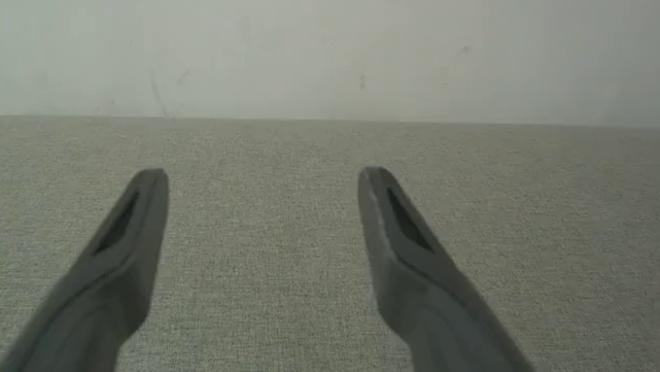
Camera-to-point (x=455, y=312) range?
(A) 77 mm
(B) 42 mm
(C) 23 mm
A
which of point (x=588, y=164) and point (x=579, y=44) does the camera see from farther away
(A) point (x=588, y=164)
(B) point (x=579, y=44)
B
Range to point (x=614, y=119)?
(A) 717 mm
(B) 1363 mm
A
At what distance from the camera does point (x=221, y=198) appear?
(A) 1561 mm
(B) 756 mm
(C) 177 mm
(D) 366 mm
D
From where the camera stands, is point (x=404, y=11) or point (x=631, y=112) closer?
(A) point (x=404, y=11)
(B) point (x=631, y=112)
A
